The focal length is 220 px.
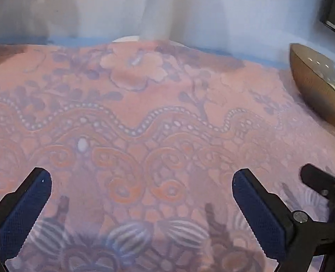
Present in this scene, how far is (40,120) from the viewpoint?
0.183 metres

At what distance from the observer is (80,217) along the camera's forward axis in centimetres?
13.7

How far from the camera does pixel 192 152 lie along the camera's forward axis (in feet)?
0.678

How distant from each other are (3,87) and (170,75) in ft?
0.683

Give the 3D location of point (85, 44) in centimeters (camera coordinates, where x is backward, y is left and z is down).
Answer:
(-34.1, 14.3, -16.1)

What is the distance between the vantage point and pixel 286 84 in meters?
0.378

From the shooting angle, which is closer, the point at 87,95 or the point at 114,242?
the point at 114,242

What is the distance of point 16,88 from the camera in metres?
0.200

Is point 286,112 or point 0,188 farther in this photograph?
point 286,112

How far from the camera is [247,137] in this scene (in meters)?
0.243

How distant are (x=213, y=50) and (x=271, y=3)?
0.185 m

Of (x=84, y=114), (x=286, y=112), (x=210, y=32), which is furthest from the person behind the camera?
(x=210, y=32)

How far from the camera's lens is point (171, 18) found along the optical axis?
0.978ft

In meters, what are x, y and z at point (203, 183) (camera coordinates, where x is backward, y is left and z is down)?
(-0.184, -0.031, 0.041)

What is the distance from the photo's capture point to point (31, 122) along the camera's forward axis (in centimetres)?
17.9

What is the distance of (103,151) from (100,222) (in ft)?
0.214

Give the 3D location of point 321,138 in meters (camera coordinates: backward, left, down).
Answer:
(-0.280, -0.243, 0.013)

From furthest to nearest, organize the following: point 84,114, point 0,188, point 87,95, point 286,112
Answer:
point 286,112 → point 87,95 → point 84,114 → point 0,188

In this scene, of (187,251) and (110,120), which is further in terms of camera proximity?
(110,120)

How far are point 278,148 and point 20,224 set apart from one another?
26.1 cm

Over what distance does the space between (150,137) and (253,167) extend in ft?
0.361

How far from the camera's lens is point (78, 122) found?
19.7 cm

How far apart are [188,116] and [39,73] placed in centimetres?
19.0
